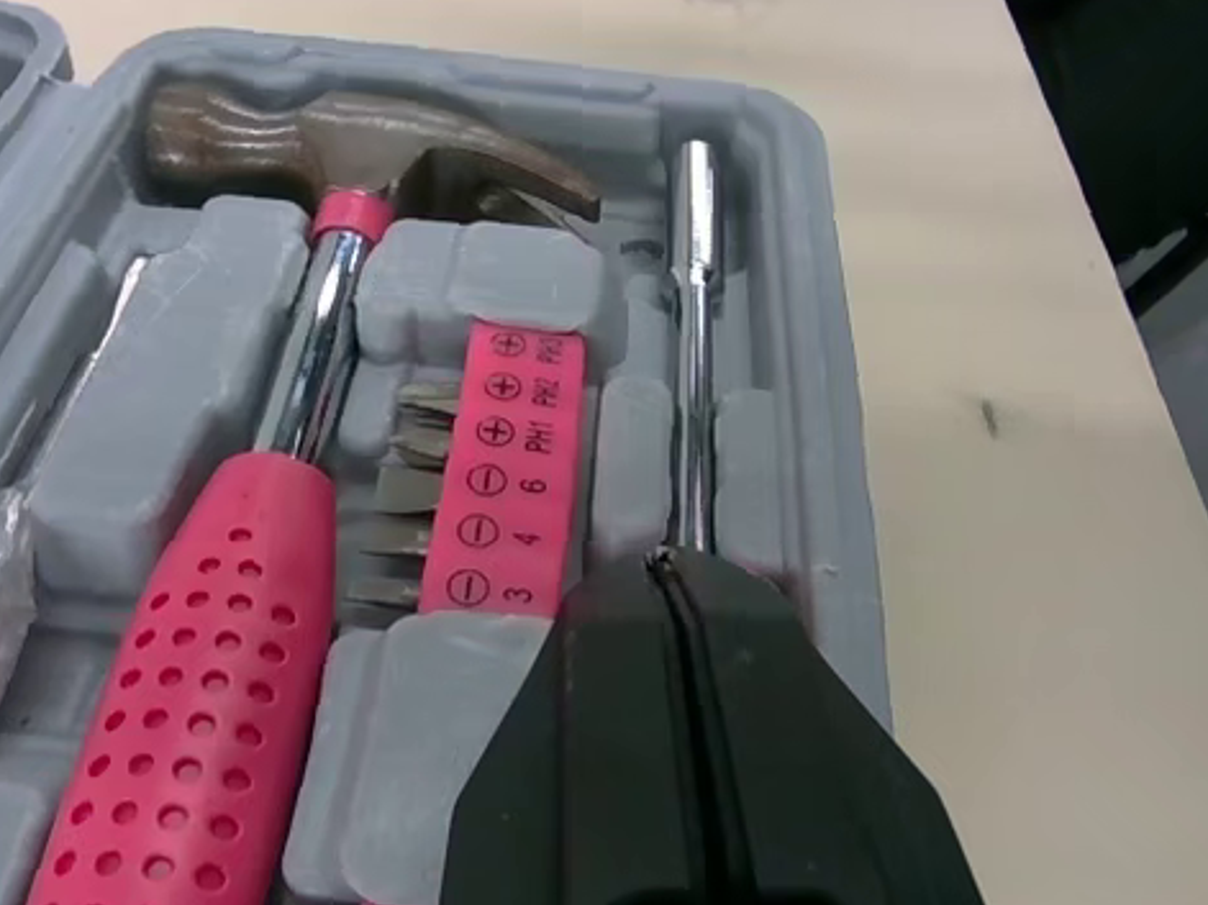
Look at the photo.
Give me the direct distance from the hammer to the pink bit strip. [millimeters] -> The distance is about 33 mm.
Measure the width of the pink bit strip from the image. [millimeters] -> Probably around 15 mm.
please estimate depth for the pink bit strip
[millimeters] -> 115 mm, roughly.
